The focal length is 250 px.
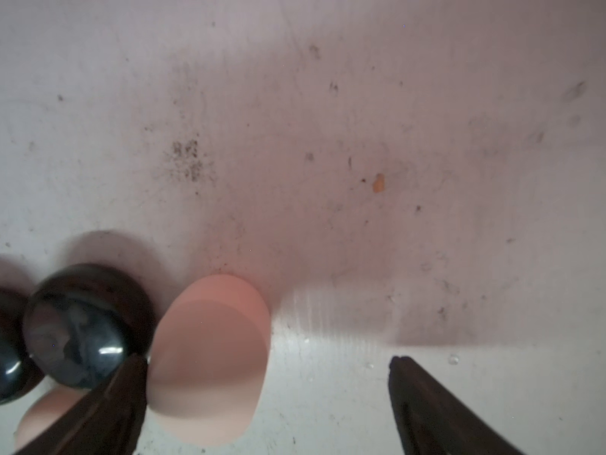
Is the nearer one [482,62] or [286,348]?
[482,62]

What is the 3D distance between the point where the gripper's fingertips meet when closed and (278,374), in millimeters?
22

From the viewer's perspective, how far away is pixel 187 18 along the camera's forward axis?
79 millimetres

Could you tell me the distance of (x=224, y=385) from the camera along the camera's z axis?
0.077 metres

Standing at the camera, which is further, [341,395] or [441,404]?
[341,395]

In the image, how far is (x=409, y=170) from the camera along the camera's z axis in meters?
0.095

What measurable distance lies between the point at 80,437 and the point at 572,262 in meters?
0.165

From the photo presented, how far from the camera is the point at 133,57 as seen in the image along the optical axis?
0.080 m

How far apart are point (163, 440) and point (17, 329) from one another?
3.29 inches

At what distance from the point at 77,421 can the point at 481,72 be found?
151 mm

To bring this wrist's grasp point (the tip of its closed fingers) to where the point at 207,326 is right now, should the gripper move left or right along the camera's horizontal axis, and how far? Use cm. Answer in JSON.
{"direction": "left", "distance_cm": 2.0}

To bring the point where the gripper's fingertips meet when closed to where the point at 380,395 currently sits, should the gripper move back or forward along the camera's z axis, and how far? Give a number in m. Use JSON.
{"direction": "forward", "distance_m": 0.023}

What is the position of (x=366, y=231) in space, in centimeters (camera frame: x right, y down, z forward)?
(2.3, 0.1, 10.0)

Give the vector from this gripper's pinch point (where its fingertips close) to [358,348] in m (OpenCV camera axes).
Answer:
(0.033, -0.002, 0.017)

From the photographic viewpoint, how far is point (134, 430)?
0.080 m

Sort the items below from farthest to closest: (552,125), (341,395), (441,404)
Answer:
(341,395), (552,125), (441,404)

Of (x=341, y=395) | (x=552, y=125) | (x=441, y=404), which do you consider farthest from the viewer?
(x=341, y=395)

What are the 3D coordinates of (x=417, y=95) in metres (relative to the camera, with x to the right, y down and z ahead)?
(0.038, -0.041, 0.089)

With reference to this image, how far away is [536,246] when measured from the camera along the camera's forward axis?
0.340ft

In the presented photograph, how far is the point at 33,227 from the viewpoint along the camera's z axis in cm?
9.2

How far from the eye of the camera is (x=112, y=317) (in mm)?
85

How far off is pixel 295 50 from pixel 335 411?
0.139 metres

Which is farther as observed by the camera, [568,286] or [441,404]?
[568,286]

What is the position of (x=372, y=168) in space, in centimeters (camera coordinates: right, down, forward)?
(2.4, -2.0, 9.4)

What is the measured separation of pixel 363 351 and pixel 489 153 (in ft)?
0.276

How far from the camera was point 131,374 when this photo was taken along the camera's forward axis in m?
0.079

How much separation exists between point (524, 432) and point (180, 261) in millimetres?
165
